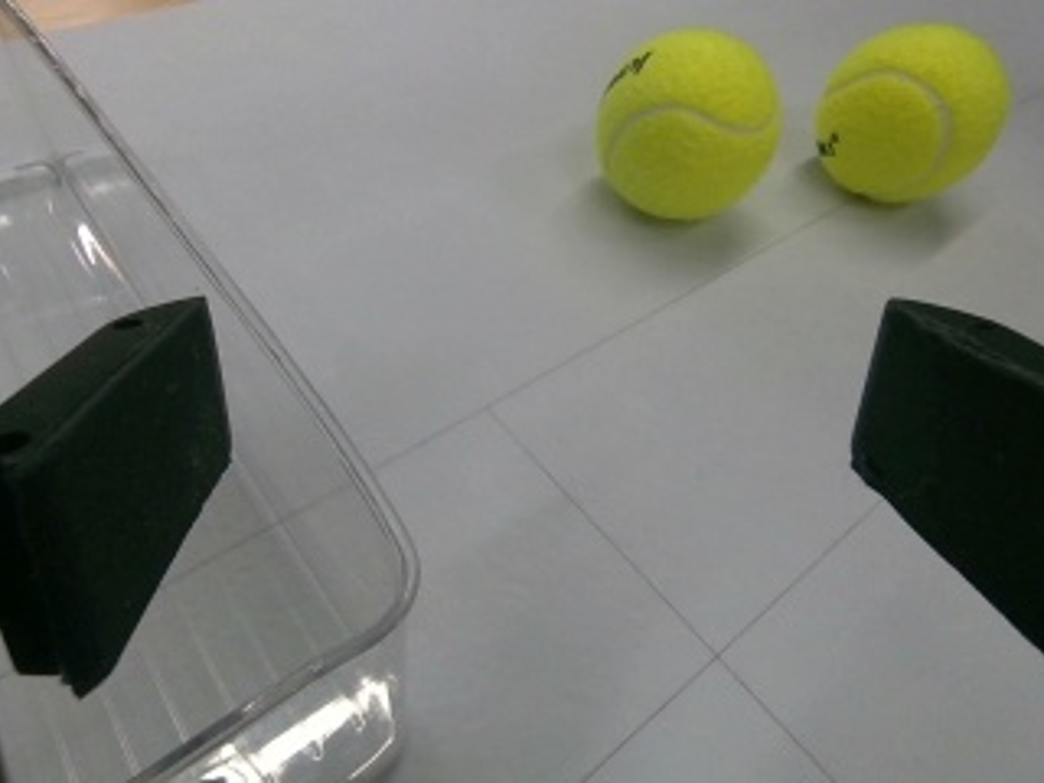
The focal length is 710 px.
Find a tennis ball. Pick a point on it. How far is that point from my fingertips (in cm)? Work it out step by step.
Where the fingertips would meet: at (526, 360), depth ≈ 10.8 cm
Tennis ball: at (690, 99), depth ≈ 23.2 cm
Ahead = object depth − fingertip depth = 23.2 − 10.8 = 12.4 cm
Right of the fingertips ≈ 5.9 cm
Down from the fingertips ≈ -9.1 cm
Straight-line distance = √(ahead² + right² + down²) = √(12.4² + 5.9² + (-9.1)²) = 16.5 cm
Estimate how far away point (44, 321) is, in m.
0.217
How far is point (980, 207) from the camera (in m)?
0.306
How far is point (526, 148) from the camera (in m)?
0.302
